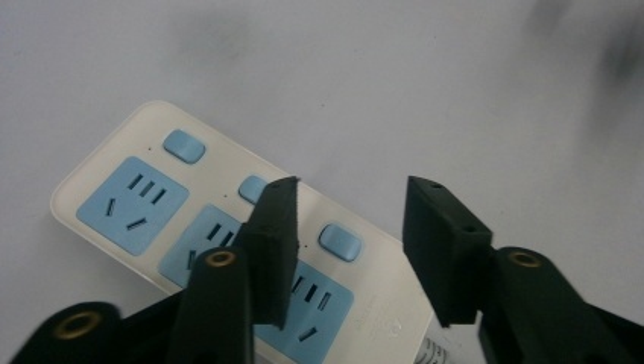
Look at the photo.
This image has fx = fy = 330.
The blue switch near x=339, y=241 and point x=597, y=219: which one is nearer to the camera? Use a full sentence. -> Between the blue switch near x=339, y=241 and point x=597, y=219, the one more in the foreground is the blue switch near x=339, y=241.
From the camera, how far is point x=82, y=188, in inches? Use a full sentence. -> Seen from the camera, point x=82, y=188 lies at a depth of 5.6 in.
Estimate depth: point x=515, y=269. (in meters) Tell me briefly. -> Point x=515, y=269 has a depth from the camera of 0.065 m.
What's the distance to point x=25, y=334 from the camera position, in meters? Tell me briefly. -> Point x=25, y=334 has a depth from the camera of 0.144 m.
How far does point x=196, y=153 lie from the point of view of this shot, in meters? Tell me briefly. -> The camera is separated from point x=196, y=153 by 0.153 m.
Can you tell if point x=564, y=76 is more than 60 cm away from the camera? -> no
